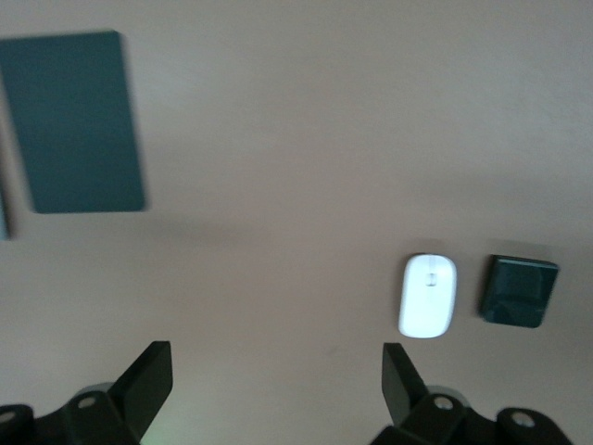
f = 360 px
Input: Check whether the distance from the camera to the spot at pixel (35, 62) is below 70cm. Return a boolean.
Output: true
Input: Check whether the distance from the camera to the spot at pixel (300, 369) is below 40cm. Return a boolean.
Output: false
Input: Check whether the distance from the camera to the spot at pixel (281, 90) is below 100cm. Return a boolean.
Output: true
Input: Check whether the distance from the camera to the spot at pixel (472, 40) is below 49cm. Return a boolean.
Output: true
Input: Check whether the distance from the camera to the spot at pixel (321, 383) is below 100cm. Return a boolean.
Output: true
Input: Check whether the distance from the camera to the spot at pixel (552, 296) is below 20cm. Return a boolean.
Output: false
